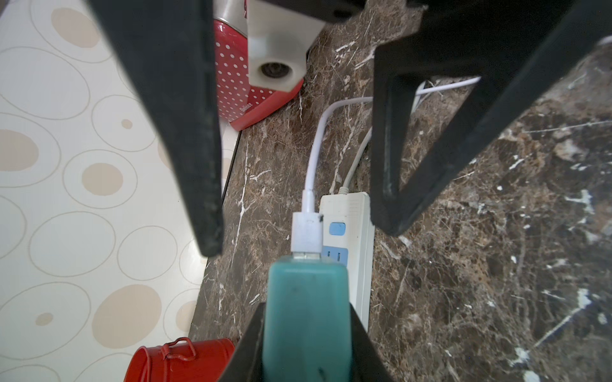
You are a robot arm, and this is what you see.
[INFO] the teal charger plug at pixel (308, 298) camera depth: 64 mm
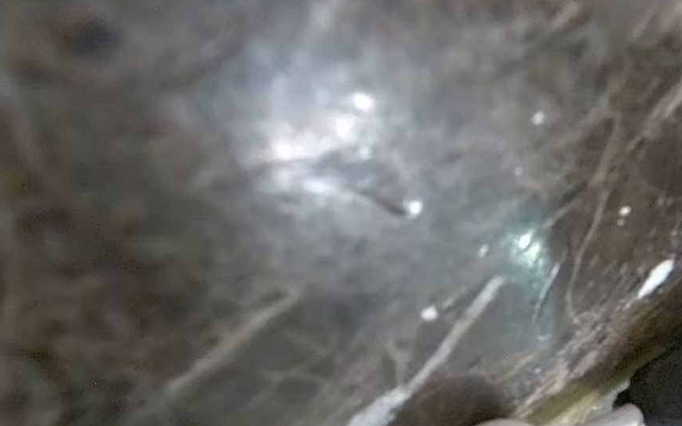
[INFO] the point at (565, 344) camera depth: 88 mm
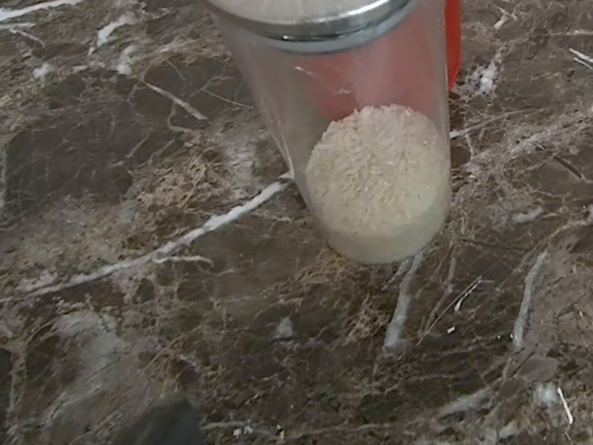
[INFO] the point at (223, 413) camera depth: 265 mm
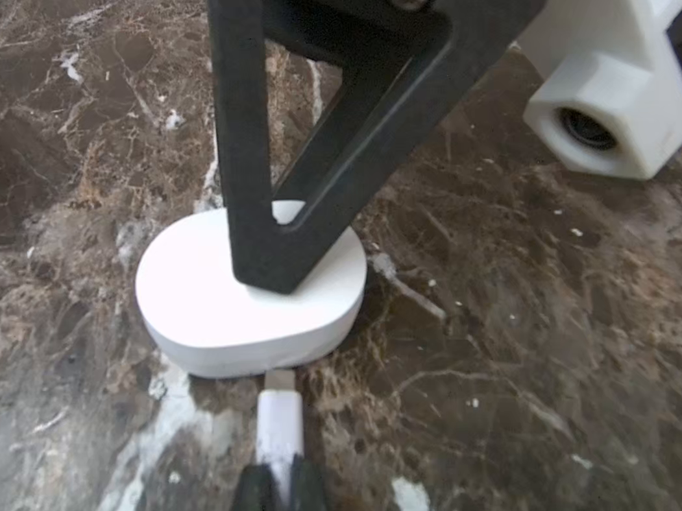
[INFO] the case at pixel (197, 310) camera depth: 99 mm
